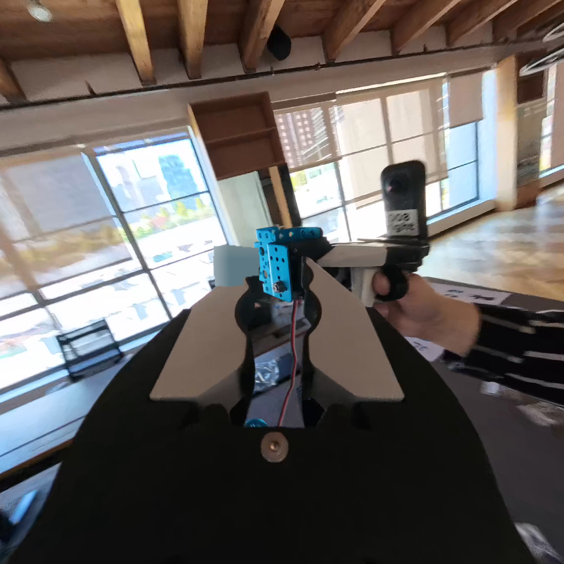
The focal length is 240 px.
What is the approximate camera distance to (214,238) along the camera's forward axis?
11.674 ft

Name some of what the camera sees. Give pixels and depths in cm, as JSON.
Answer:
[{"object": "striped sleeve", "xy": [519, 350], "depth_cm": 24.3}]

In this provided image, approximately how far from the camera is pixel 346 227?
4.365 meters

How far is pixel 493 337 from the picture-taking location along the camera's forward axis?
0.823 ft

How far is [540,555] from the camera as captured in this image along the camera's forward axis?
0.905 feet

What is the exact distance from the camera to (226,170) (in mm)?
3083

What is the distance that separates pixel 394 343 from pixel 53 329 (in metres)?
4.235

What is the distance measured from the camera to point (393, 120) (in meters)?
4.204

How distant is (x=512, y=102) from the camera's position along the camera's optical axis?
4445mm

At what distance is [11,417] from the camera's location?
168.2 cm

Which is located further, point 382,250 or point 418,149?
point 418,149

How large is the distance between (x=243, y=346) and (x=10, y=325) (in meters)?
4.341

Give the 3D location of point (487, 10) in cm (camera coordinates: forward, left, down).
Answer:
(341.7, -296.7, -392.1)

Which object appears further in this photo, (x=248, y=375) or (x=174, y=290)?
(x=174, y=290)

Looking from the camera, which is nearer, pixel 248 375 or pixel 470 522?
pixel 470 522

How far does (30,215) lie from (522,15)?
7762mm

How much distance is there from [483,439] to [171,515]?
1.841 ft

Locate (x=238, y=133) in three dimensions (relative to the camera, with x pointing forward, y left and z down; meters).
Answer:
(3.067, 0.562, -1.924)
